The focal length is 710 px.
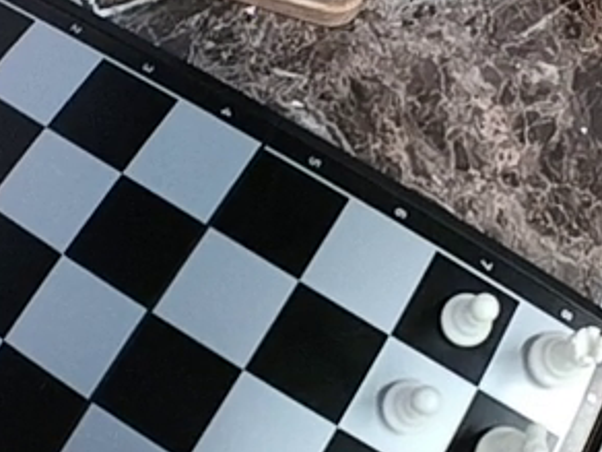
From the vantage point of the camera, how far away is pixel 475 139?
253 millimetres

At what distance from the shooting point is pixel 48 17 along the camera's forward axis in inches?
9.23

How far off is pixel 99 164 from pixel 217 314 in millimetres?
61

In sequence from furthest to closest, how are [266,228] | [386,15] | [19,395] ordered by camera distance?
1. [386,15]
2. [266,228]
3. [19,395]

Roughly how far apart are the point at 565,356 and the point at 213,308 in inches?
4.15

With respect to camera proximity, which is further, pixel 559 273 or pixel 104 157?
pixel 559 273

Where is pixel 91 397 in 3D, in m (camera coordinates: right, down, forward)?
(-0.060, 0.048, 0.192)

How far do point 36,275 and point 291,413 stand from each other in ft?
0.283

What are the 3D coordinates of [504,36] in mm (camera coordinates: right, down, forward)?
(82, -77, 272)

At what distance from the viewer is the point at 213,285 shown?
0.680 ft

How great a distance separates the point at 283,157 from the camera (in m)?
0.224

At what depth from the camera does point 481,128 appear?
0.255 metres

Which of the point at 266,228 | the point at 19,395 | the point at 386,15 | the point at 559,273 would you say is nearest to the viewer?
the point at 19,395

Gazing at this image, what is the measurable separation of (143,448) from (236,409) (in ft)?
0.094

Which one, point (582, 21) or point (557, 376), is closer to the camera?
point (557, 376)

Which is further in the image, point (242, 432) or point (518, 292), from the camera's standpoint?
point (518, 292)

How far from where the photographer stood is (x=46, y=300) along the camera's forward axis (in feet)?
0.656

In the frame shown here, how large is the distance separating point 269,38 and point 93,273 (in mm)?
112

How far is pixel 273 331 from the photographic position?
0.671 feet

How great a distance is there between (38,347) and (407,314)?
110 millimetres

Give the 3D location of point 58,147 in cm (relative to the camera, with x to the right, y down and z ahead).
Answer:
(-7.7, -2.6, 21.7)

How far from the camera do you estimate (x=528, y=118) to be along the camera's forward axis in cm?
25.9

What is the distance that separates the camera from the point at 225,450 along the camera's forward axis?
0.191 metres
